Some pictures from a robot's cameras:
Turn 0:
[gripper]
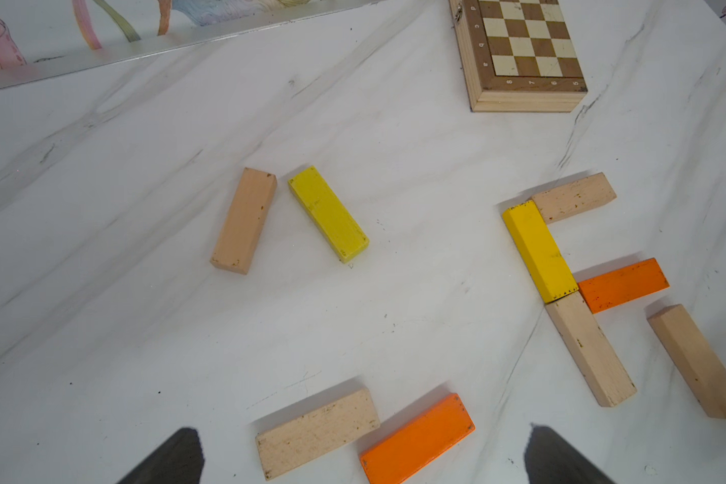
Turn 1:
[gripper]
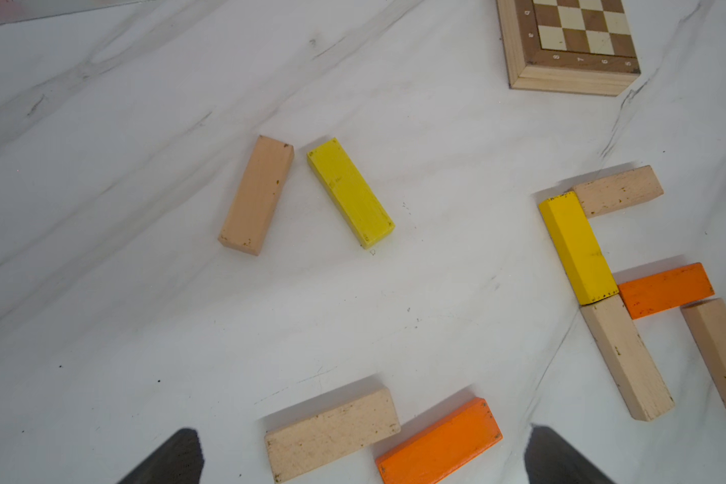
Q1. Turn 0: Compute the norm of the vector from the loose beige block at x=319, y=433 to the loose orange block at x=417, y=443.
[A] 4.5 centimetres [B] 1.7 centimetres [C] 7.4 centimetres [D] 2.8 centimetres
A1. C

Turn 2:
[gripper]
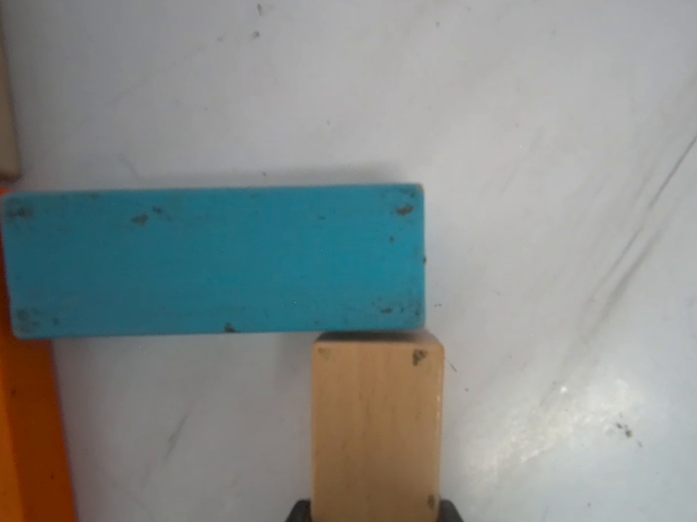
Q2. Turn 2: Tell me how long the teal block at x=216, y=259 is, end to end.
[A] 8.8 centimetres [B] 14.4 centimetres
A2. A

